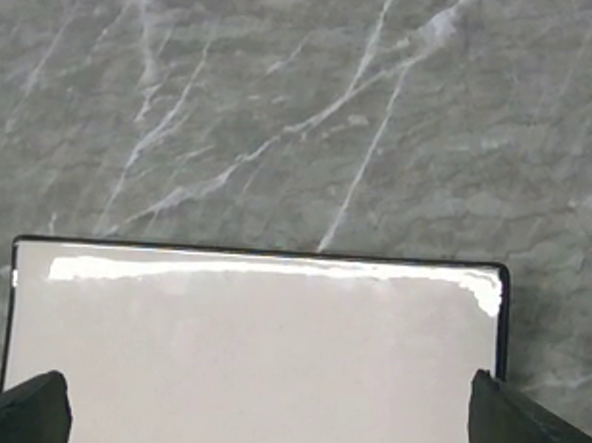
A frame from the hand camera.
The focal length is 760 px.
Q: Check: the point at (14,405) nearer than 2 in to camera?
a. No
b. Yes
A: a
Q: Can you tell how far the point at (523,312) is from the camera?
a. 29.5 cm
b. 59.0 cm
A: a
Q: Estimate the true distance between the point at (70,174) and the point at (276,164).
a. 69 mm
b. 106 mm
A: b
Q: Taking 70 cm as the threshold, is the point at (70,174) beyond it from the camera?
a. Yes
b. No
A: b
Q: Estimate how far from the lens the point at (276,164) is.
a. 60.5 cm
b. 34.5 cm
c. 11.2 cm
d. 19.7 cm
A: b
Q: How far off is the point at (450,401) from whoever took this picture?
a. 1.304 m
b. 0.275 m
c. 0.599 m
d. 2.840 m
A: b
